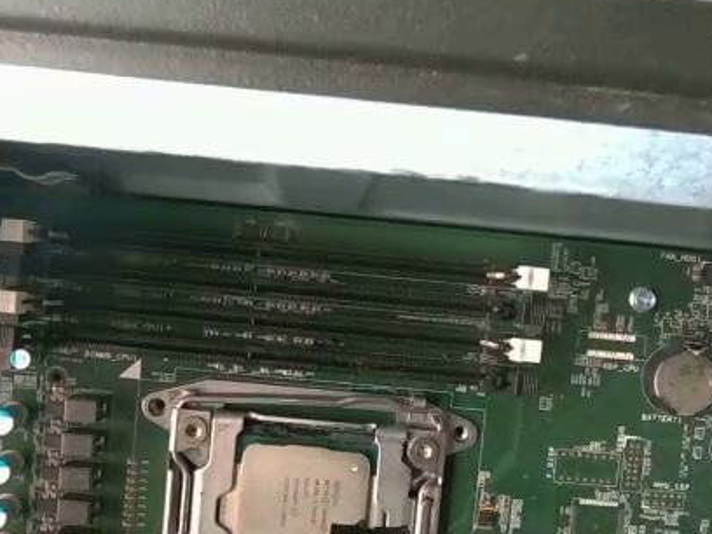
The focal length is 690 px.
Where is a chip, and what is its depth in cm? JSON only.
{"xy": [297, 491], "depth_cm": 20.9}
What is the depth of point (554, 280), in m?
0.217
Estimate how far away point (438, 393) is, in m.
0.217
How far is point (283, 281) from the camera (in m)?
0.214
